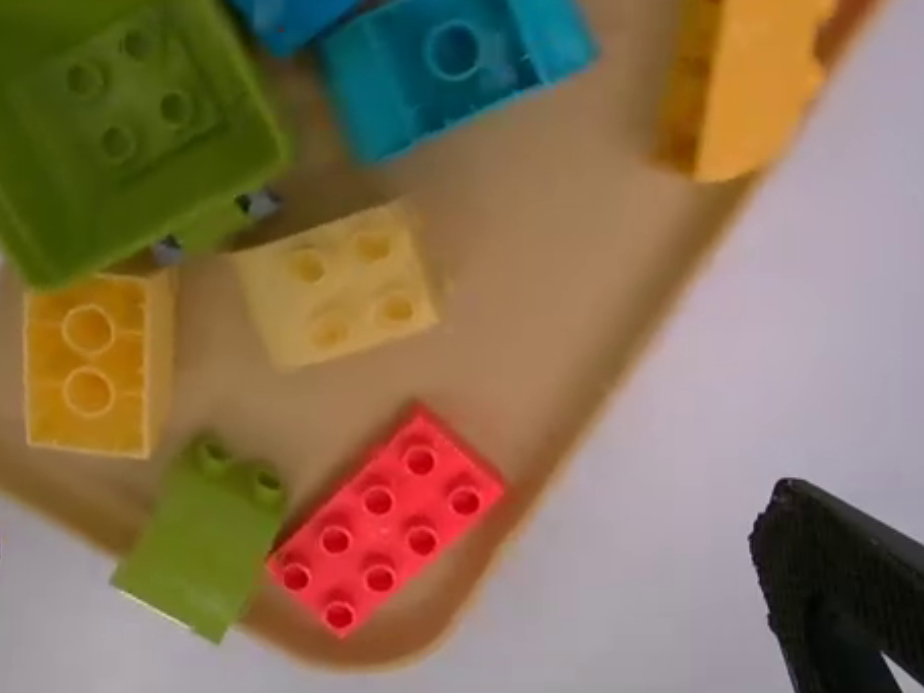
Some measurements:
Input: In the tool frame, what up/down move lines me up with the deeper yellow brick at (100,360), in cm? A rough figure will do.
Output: 4 centimetres down
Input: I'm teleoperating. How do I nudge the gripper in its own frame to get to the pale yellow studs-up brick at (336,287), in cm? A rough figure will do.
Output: 1 centimetre to the left, 2 centimetres down, 10 centimetres forward
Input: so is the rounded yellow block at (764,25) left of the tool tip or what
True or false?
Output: False
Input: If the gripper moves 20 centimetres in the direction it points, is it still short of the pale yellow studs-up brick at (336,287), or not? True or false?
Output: False
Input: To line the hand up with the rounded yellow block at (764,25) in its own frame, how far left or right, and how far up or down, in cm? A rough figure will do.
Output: 8 centimetres right, 4 centimetres up
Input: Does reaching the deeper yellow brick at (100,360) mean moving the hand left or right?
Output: Left
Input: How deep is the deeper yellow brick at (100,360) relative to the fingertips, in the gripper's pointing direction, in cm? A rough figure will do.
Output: Roughly 10 centimetres
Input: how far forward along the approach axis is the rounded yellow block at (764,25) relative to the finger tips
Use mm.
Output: Roughly 94 millimetres
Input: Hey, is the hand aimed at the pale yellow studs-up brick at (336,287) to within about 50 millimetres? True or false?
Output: True
